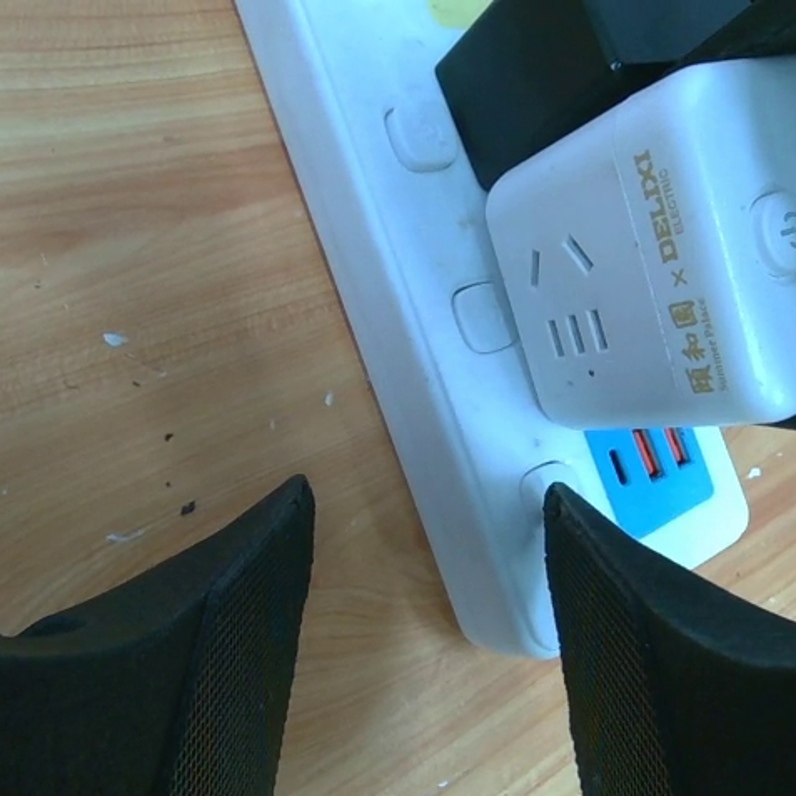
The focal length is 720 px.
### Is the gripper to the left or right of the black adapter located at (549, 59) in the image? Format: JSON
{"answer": "left"}

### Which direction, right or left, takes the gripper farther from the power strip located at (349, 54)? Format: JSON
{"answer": "right"}

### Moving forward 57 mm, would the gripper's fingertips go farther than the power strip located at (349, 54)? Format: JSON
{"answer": false}

